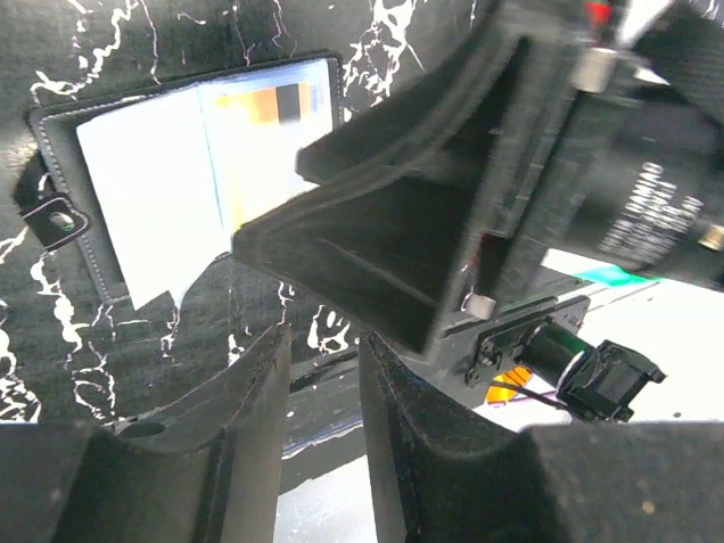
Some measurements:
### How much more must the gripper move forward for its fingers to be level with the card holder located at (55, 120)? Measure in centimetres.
The card holder located at (55, 120) is 11 centimetres ahead.

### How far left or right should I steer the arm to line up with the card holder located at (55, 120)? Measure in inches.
5 inches to the left, more or less.

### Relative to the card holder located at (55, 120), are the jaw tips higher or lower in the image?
In the image, the jaw tips appear lower than the card holder located at (55, 120).

